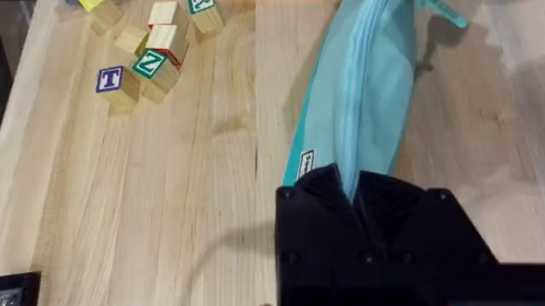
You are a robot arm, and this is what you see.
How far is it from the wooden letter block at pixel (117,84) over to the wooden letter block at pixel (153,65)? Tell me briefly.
That's roughly 0.042 m.
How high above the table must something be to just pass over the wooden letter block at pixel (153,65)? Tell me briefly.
It reaches 0.032 m.
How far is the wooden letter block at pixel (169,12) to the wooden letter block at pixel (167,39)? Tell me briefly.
I get 0.036 m.
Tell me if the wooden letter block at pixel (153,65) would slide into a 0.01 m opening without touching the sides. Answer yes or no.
No.
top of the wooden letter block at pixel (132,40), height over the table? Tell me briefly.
Its top is 0.032 m up.
